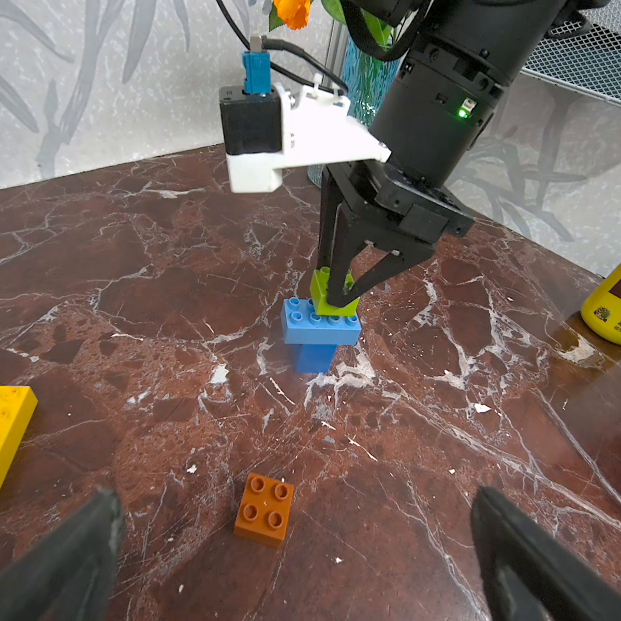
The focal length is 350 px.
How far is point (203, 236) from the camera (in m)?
0.437
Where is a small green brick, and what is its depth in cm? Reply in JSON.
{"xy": [330, 311], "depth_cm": 27.7}
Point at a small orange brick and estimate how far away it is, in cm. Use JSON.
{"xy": [265, 507], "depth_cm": 22.4}
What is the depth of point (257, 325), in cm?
35.3
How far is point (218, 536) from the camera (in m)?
0.225
